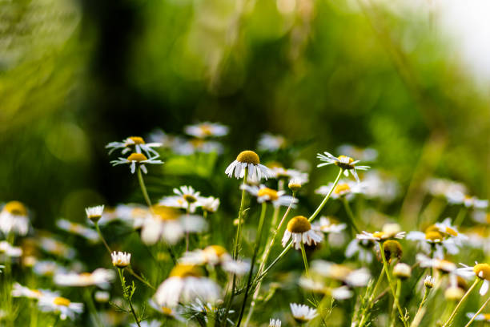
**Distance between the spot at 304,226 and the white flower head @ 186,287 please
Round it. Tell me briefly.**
Close to 5 cm.

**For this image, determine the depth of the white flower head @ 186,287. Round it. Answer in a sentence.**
It's 18 cm away.

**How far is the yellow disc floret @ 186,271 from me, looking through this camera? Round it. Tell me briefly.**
Maybe 18 cm.

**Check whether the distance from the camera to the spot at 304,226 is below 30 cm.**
yes

